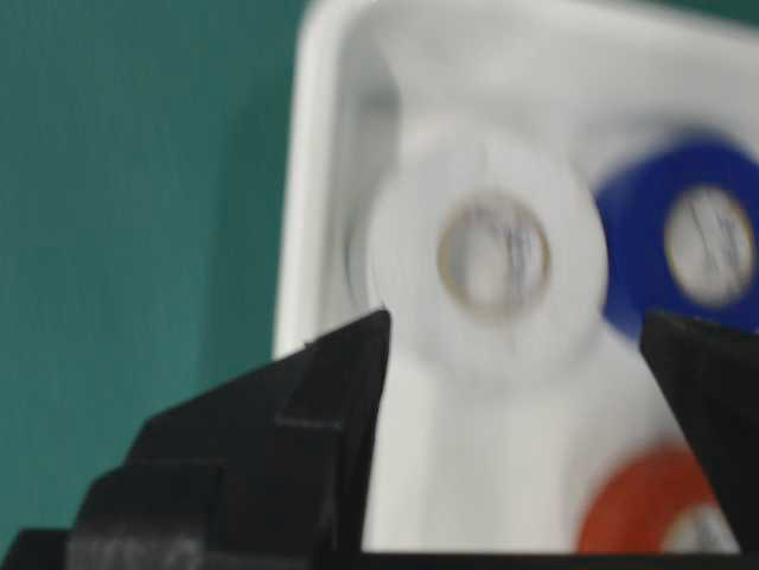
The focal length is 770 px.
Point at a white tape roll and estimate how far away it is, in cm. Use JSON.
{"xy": [486, 258], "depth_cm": 23.0}
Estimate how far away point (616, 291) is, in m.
0.24
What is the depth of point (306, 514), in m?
0.07
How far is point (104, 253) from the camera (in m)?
0.21
